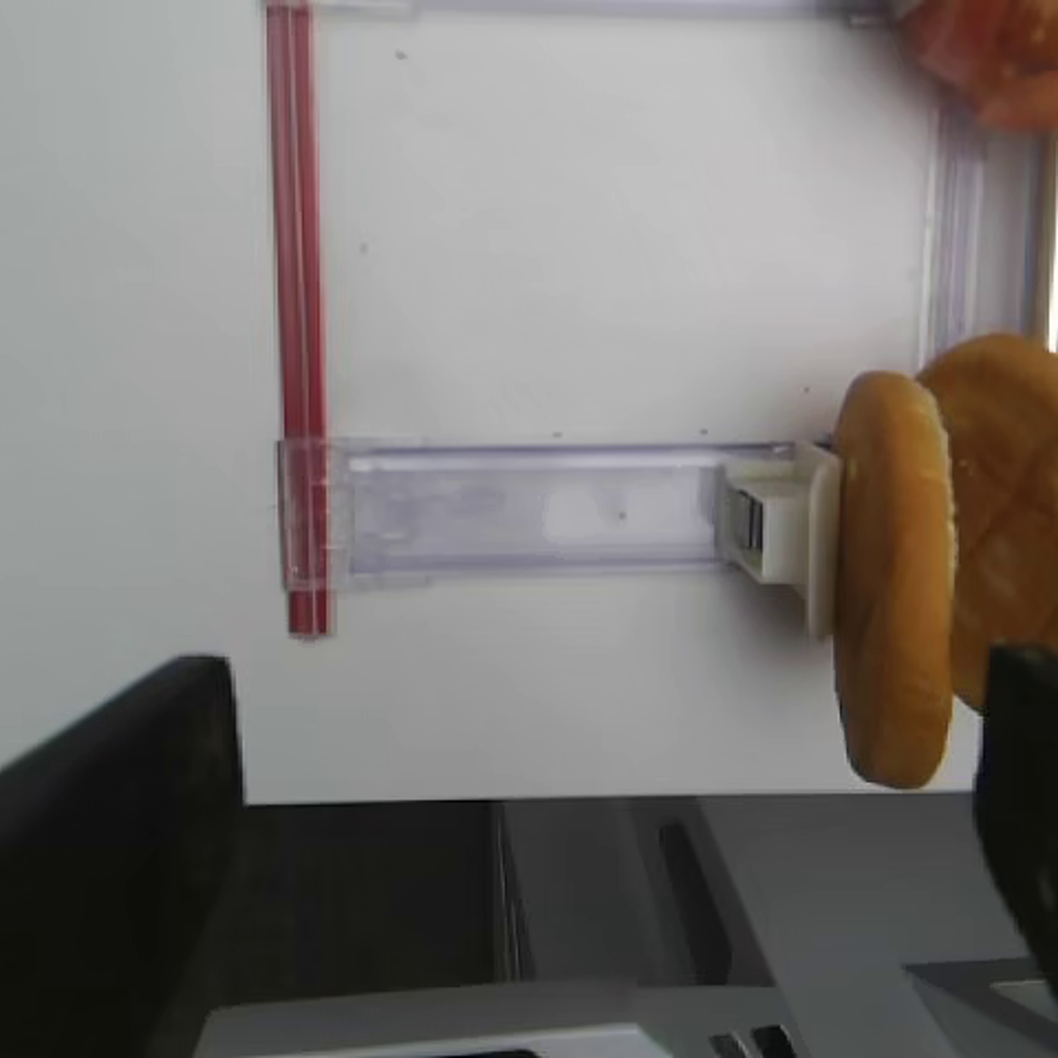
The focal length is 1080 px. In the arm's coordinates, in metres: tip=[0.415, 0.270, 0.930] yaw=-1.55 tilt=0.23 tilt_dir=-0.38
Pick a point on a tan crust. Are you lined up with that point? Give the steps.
Tan crust: at (898, 519)
Where the gripper would land: (544, 484)
Gap right in the image ~ 0.062 m
Gap up in the image ~ 0.008 m (measured parallel to the ground, though from here the point appears below the landing spot)
Image right, in the arm's axes = (cos(yaw), sin(yaw)) = (cos(-1.55), sin(-1.55)) = (0.021, -1.000)
Image up, in the arm's axes = (-sin(yaw), cos(yaw)) = (1.000, 0.021)
Move = gap right * image right + gap up * image up = 0.062 * (0.021, -1.000) + 0.008 * (1.000, 0.021) = (0.009, -0.062) m
Goal = tip + move = (0.415, 0.270) + (0.009, -0.062) = (0.424, 0.208) m
Distance to move = sqrt(0.009**2 + (-0.062)**2) = 0.063 m
Lined up (within 0.02 m)? 0.063 >= 0.02, so no
